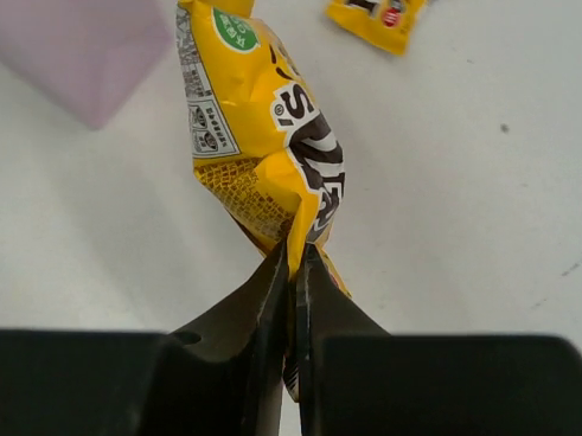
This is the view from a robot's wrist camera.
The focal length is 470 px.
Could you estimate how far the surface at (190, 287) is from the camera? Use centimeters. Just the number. 30.1
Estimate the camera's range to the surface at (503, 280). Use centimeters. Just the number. 31.8
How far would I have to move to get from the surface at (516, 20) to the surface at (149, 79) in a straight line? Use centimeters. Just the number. 27.3
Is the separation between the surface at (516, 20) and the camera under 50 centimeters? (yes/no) yes
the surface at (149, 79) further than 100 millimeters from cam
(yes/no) yes
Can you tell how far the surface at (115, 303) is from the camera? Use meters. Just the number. 0.297
